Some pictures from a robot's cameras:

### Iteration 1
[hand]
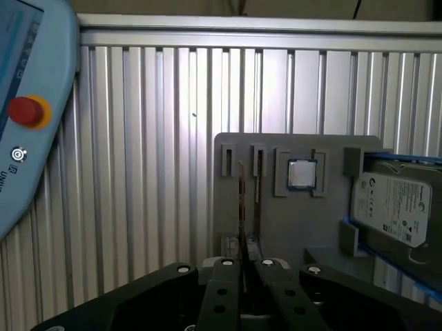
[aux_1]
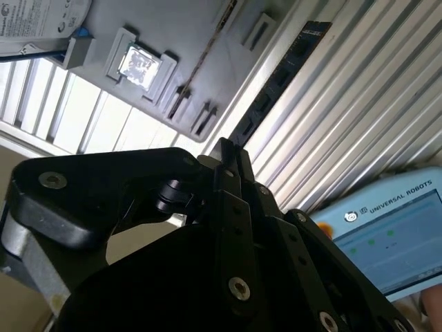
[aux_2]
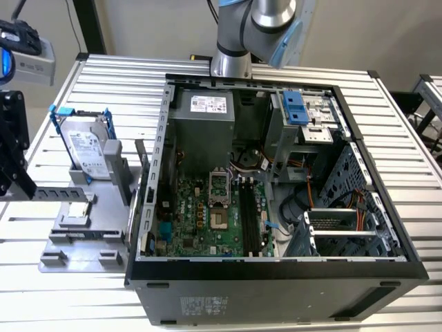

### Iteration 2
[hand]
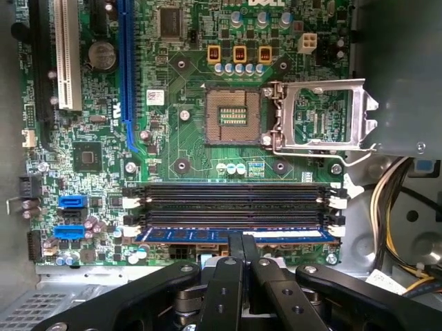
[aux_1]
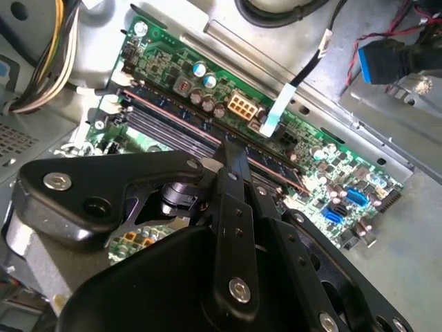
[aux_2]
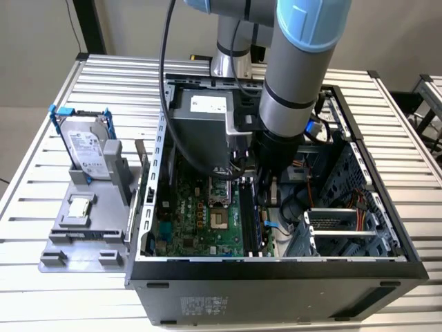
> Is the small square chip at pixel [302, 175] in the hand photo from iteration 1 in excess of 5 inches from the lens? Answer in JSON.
{"value": true}
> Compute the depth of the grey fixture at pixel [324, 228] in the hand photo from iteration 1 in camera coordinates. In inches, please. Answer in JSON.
{"value_in": 13.5}
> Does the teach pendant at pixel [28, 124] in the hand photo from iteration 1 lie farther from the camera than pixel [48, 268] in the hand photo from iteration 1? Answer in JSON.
{"value": false}
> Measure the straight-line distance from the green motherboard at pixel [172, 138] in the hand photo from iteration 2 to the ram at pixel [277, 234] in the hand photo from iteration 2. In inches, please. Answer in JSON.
{"value_in": 4.1}
